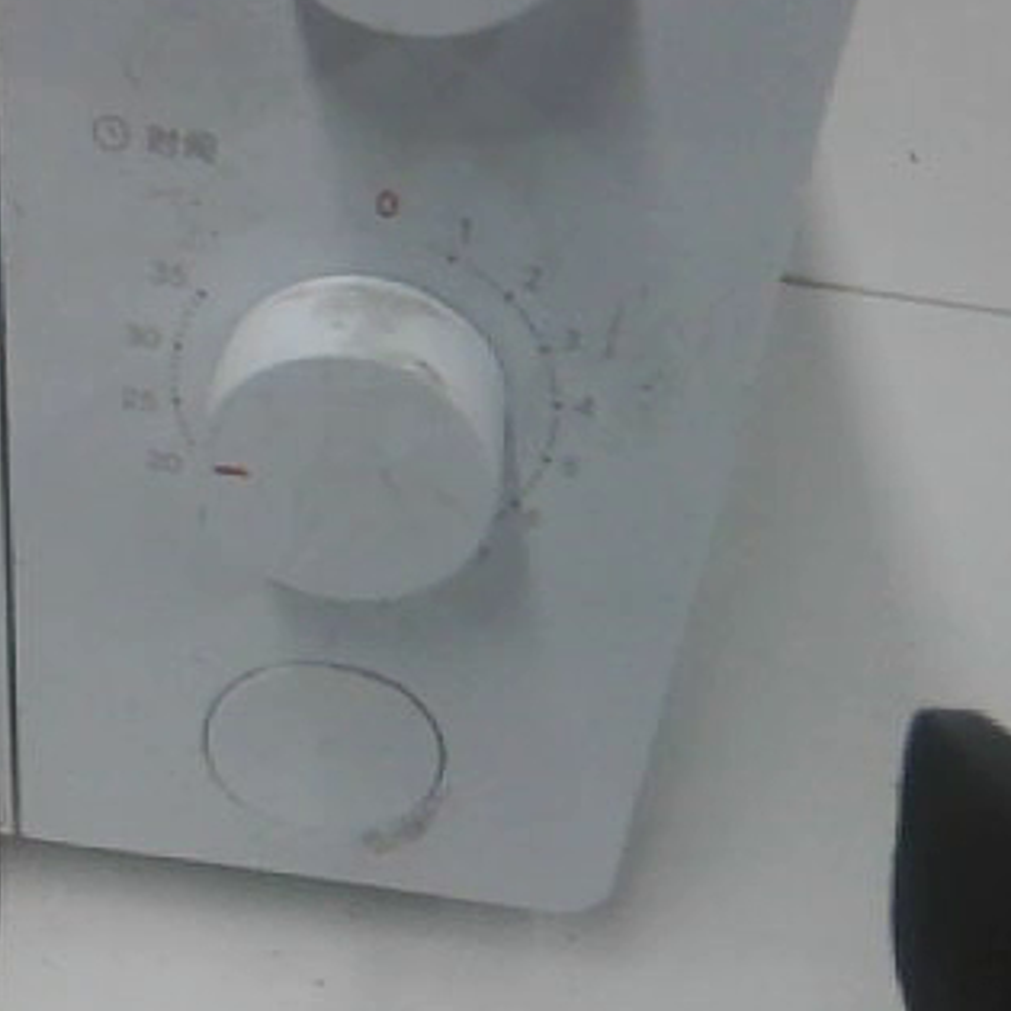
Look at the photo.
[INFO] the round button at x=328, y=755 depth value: 23.9 centimeters
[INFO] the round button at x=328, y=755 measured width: 3.6 centimeters
